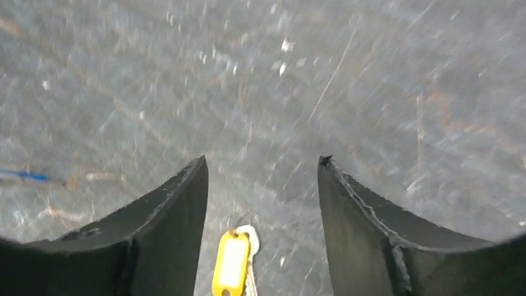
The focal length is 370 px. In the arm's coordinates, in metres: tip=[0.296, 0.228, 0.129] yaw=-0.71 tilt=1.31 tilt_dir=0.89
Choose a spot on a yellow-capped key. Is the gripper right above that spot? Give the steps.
Yellow-capped key: pixel (234, 245)
Where the gripper would land: (280, 219)
Offset right in the image ≈ -0.033 m
Offset up in the image ≈ -0.019 m
Image right, in the arm's axes = (cos(yaw), sin(yaw)) = (cos(-0.71), sin(-0.71)) = (0.758, -0.652)
Image up, in the arm's axes = (-sin(yaw), cos(yaw)) = (0.652, 0.758)
Move = offset right · image right + offset up · image up = -0.033 · (0.758, -0.652) + (-0.019) · (0.652, 0.758) = (-0.037, 0.007) m
Goal = tip + move = (0.296, 0.228) + (-0.037, 0.007) = (0.259, 0.235) m
Distance to move = √((-0.037)² + 0.007²) = 0.038 m
Lined up (within 0.02 m)? 0.038 ≥ 0.02, so no
